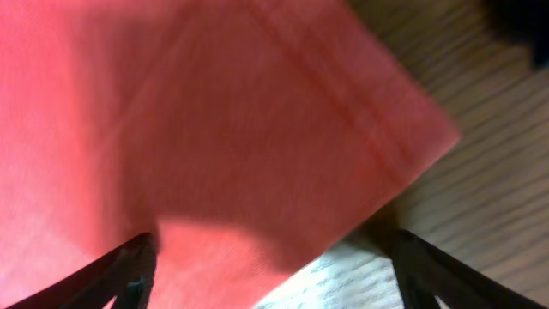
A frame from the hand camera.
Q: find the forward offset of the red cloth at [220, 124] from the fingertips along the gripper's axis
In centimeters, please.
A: 1.3 centimeters.
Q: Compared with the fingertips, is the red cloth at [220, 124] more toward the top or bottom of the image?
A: Top.
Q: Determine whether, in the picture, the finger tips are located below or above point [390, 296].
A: Above.
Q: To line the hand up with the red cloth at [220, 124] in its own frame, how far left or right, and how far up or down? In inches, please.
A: Left 0.7 inches, up 1.7 inches.
